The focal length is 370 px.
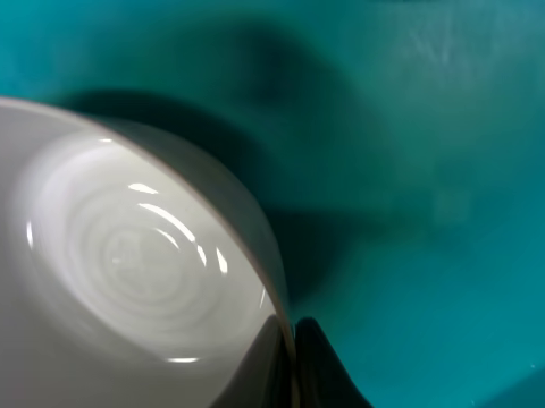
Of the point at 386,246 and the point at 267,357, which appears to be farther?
the point at 386,246

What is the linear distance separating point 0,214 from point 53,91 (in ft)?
0.14

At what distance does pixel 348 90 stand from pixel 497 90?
1.64 inches

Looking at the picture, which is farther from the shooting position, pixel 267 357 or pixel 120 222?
pixel 120 222

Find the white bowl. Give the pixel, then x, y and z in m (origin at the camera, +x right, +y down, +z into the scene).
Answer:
[101, 261], at (-0.058, 0.020, 0.129)

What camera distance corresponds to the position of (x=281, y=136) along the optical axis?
0.11 m

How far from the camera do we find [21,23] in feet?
0.37

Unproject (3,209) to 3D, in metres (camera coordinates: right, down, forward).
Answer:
(-0.086, 0.002, 0.121)

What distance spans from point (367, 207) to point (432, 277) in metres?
0.03

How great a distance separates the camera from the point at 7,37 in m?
0.11

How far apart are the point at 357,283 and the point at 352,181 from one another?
3.8 centimetres

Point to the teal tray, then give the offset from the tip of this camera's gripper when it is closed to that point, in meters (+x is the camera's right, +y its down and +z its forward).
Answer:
[476, 170], offset (0.057, -0.045, 0.014)

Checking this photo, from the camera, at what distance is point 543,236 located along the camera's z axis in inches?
4.43

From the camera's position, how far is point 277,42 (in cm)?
10.4

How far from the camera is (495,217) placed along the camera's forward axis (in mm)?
113

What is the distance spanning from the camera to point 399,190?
114mm

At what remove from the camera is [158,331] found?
137 millimetres

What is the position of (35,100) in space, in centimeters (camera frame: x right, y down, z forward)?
(-7.5, -3.3, 12.0)
